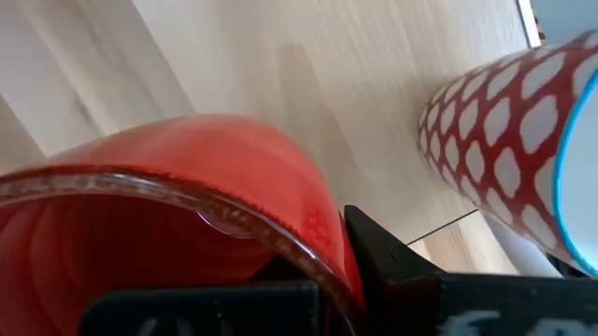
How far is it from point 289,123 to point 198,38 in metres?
0.068

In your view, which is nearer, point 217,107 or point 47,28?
point 217,107

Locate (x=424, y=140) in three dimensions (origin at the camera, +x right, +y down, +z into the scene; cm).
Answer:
(6.7, -1.6, 17.0)

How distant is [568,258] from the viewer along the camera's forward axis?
3.63 inches

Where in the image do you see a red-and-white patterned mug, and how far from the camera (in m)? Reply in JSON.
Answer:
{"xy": [505, 140], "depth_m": 0.101}

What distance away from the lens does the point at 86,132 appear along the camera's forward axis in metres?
0.210

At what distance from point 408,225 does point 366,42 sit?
0.382 feet

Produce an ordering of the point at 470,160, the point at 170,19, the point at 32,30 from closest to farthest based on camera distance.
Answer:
the point at 470,160
the point at 170,19
the point at 32,30

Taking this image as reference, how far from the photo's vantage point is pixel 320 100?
0.177 m

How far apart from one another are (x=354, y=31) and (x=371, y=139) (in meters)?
0.062

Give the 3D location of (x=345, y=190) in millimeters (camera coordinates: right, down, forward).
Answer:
(25, 13, 189)

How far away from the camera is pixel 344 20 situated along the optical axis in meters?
0.169

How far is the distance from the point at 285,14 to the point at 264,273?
0.149m

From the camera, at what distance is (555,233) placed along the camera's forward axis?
0.089 metres

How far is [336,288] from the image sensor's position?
0.204 feet

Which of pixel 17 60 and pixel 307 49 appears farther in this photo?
pixel 17 60

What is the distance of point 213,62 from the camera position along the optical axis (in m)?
0.168

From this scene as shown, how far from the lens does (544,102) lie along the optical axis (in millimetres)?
89
